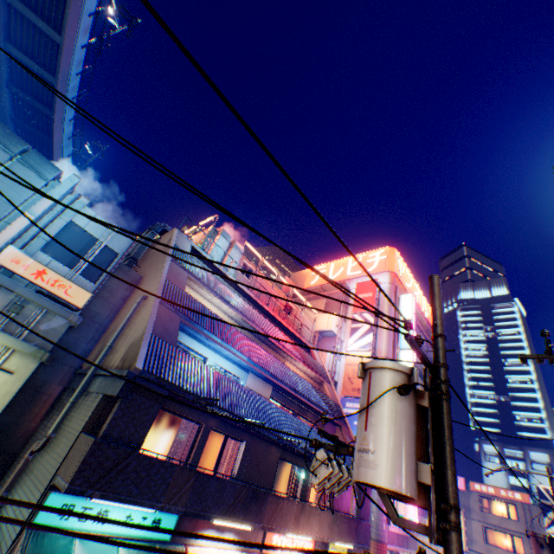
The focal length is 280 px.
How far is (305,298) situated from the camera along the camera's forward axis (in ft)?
129

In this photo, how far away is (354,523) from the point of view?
15703 millimetres

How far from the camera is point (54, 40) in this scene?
1836cm

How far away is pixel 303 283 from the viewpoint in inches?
1640

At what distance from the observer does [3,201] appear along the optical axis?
29.5 feet

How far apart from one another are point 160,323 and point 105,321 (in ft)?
13.4

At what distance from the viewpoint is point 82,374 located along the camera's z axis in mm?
11305

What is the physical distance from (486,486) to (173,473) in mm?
44347

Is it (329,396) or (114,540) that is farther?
(329,396)

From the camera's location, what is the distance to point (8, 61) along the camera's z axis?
2048 centimetres

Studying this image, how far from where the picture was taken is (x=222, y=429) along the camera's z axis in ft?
39.7

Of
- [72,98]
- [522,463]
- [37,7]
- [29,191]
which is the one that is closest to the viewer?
[29,191]

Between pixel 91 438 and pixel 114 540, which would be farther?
pixel 91 438

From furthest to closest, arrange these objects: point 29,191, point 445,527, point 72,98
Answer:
point 72,98
point 29,191
point 445,527

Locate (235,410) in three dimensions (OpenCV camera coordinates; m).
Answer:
(-1.73, 5.51, 11.42)

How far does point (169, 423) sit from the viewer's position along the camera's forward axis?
10875mm

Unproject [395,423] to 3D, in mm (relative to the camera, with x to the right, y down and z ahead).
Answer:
(1585, 1969, 3717)

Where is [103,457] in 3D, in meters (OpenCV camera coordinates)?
(-4.78, 4.98, 7.64)

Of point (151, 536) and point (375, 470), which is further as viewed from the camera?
point (151, 536)

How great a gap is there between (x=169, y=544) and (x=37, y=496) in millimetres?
4558

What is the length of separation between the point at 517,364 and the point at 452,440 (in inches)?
3185

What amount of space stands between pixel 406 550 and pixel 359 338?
54.7 ft

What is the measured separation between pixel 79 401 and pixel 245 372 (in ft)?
26.6
